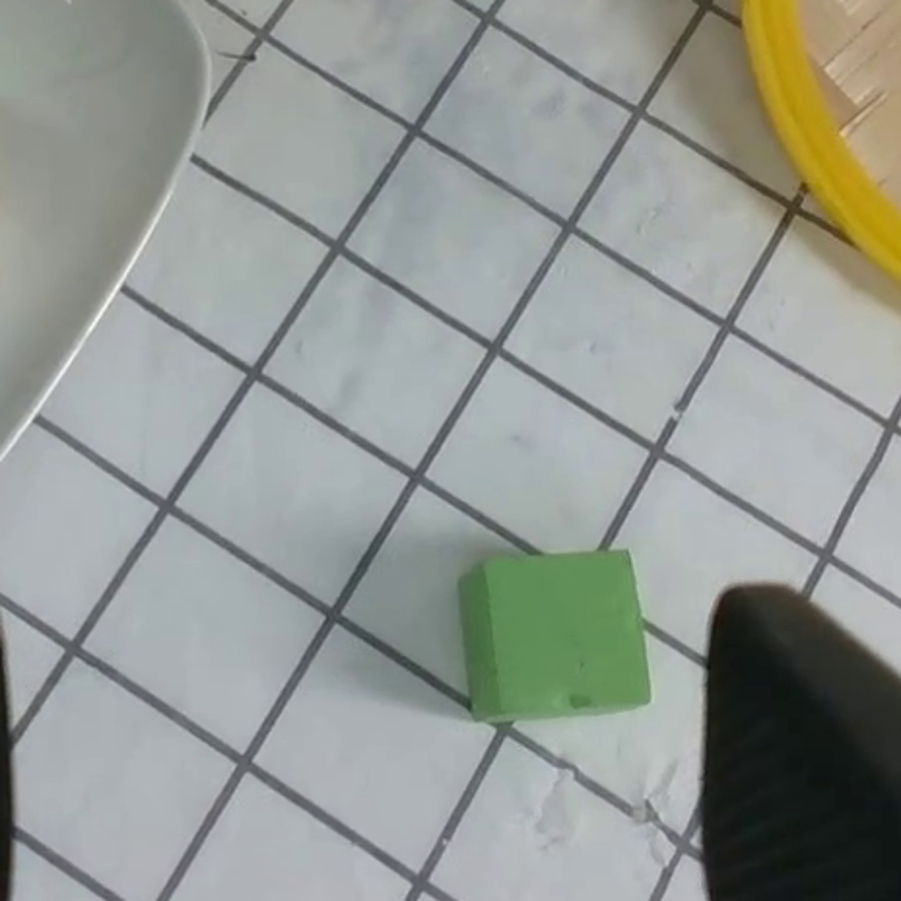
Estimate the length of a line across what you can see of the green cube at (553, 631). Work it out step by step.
Physical span ~ 3.4 cm
Endpoints: (546, 557), (562, 715)
Span in pixels = sqrt((562 - 546)**2 + (715 - 557)**2) = 159 px
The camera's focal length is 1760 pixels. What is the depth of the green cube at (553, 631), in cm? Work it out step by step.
Depth = focal length * physical span / span in pixels = 1760 * 3.4 / 159 = 37.6 cm
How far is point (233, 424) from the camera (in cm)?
43.7
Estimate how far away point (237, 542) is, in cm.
42.7
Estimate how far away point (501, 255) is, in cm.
46.0
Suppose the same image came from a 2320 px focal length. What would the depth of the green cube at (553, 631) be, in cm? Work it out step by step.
Depth = focal length * physical span / span in pixels = 2320 * 3.4 / 159 = 49.6 cm
